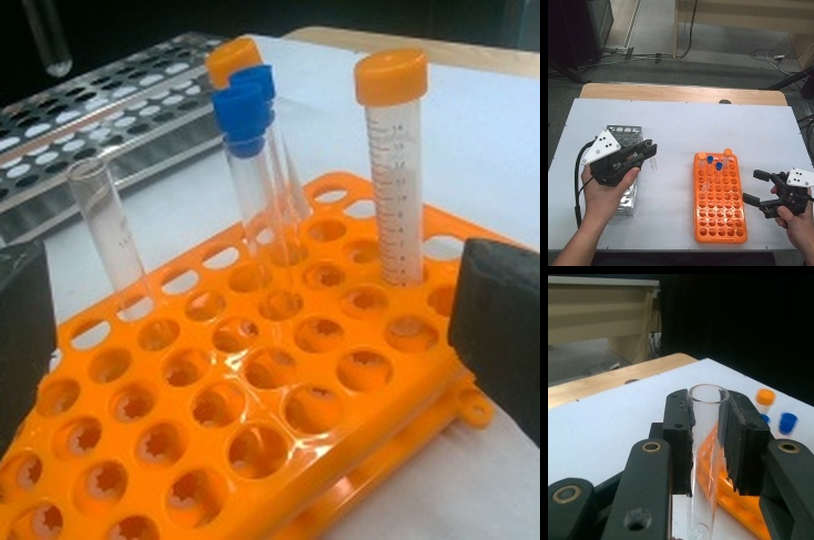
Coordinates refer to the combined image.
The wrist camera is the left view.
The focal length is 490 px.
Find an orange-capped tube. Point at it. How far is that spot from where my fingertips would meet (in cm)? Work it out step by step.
Where the fingertips would meet: pixel (256, 307), depth ≈ 11.2 cm
Orange-capped tube: pixel (395, 170), depth ≈ 15.9 cm
Ahead = object depth - fingertip depth = 15.9 - 11.2 = 4.7 cm
Right of the fingertips ≈ 4.9 cm
Down from the fingertips ≈ -4.1 cm
Distance = √(ahead² + right² + down²) = √(4.7² + 4.9² + (-4.1)²) = 7.9 cm
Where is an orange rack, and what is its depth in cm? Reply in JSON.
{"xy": [225, 428], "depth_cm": 15.8}
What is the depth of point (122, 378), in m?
0.183
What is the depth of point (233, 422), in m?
0.162
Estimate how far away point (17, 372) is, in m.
0.085
